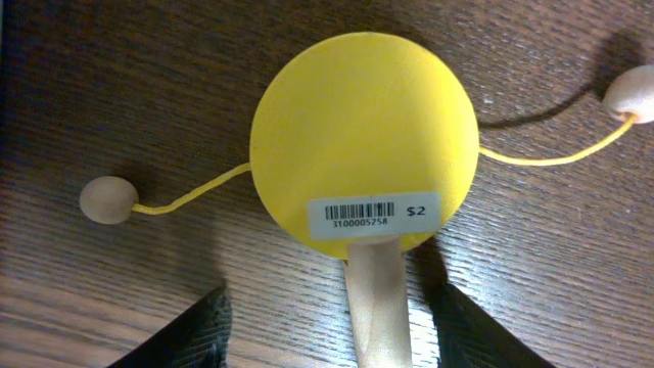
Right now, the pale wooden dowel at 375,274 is 25 mm from the gripper tips.
